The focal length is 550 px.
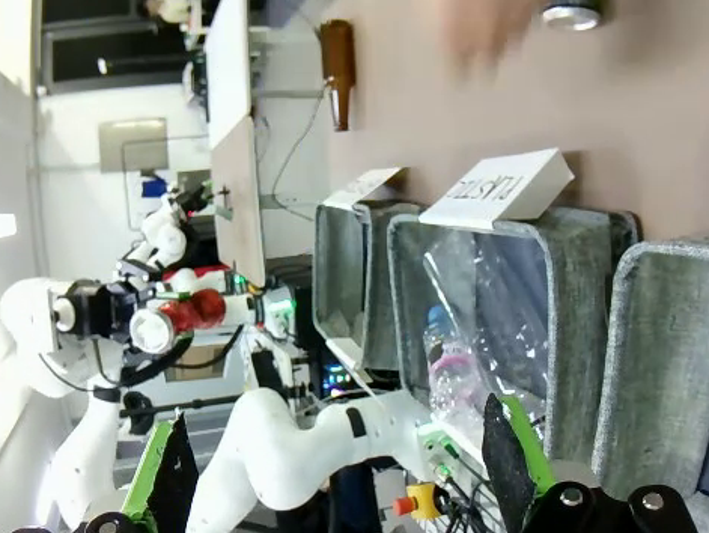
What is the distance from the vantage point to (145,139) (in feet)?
18.564

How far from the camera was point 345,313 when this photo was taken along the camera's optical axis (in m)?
0.972

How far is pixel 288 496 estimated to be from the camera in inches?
33.81

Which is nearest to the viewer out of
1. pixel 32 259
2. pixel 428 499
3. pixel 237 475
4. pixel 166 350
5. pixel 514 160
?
pixel 514 160

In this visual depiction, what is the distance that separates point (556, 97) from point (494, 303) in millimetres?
234

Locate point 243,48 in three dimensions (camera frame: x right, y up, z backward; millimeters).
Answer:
(-399, 806, -1891)

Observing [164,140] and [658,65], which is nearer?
[658,65]

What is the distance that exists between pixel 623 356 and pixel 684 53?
0.224 metres

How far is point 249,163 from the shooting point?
6.524ft

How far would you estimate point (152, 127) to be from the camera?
568.0 cm

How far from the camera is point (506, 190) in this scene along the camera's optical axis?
45.4 centimetres

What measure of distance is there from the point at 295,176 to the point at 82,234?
162.61 inches

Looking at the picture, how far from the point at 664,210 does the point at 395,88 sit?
49.4cm

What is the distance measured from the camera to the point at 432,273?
2.118 feet

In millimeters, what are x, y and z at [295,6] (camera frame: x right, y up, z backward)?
(-418, 1981, -3853)

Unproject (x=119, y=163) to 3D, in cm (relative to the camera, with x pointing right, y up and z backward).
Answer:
(-254.4, 115.2, -555.6)

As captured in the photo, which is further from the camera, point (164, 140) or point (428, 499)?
point (164, 140)

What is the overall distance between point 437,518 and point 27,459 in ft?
12.880

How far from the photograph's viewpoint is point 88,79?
5.348 metres

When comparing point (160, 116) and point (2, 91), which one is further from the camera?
point (160, 116)

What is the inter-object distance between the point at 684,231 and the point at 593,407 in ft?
0.508

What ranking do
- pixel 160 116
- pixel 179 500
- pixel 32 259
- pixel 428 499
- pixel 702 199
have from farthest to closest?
pixel 160 116 > pixel 32 259 > pixel 428 499 > pixel 702 199 > pixel 179 500

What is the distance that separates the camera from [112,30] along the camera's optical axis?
17.708 feet
